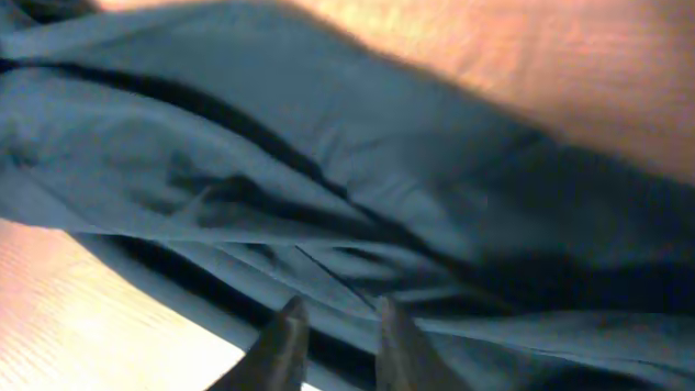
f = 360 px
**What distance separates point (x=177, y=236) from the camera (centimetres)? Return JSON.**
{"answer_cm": 20.2}

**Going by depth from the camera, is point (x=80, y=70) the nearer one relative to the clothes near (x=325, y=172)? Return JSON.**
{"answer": false}

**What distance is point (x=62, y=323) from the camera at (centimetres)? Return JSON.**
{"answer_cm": 24.7}

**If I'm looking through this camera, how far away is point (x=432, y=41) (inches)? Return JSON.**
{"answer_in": 6.4}

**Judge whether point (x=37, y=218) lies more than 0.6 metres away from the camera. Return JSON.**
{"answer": false}

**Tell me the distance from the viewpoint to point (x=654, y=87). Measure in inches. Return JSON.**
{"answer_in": 5.3}

